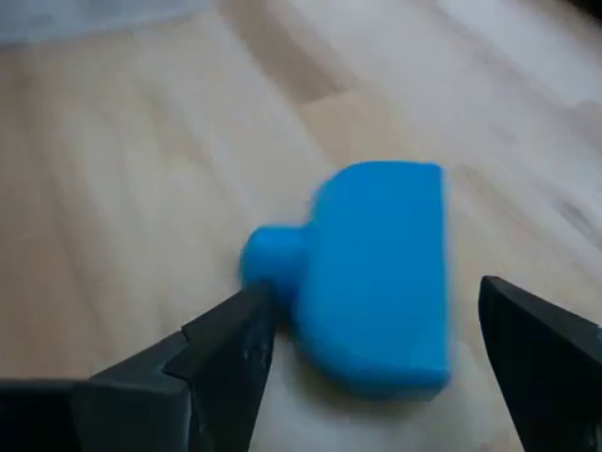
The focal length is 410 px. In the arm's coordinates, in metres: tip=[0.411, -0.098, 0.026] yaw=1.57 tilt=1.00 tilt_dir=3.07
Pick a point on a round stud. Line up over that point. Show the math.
Round stud: at (272, 259)
Where the gripper would land: (375, 297)
Error right in the image ≈ -0.028 m
Error up in the image ≈ 0.010 m
Image right, in the arm's axes = (cos(yaw), sin(yaw)) = (cos(1.57), sin(1.57)) = (0.001, 1.000)
Image up, in the arm's axes = (-sin(yaw), cos(yaw)) = (-1.000, 0.001)
Move = error right × image right + error up × image up = -0.028 × (0.001, 1.000) + 0.010 × (-1.000, 0.001) = (-0.010, -0.028) m
New position = tip + move = (0.411, -0.098) + (-0.010, -0.028) = (0.401, -0.126) m
Length of the move = √((-0.010)² + (-0.028)²) = 0.030 m
Lined up before the move (within 0.02 m)? 0.030 ≥ 0.02, so no
